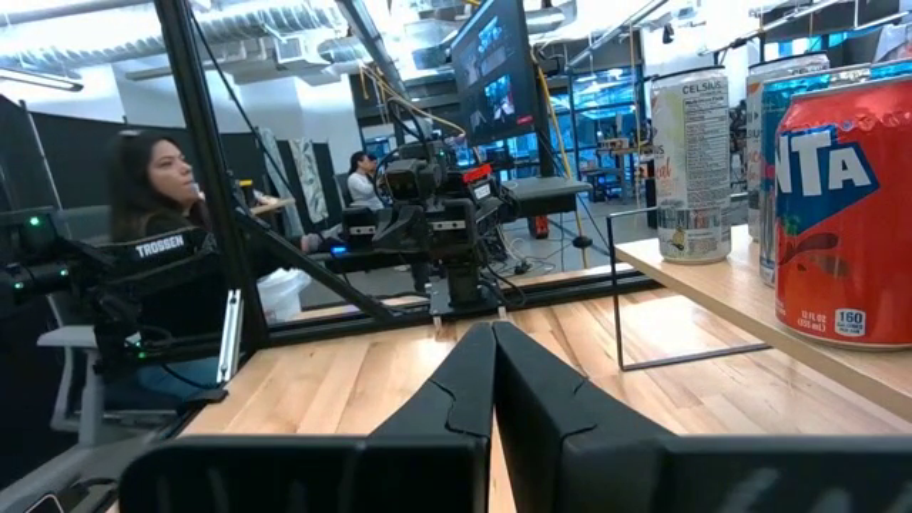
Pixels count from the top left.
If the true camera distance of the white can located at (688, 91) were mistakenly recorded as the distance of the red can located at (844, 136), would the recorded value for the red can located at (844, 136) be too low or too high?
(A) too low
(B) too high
(B)
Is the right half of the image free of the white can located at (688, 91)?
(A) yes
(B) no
(B)
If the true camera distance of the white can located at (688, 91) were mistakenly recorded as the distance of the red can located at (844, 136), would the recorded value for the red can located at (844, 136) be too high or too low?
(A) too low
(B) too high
(B)
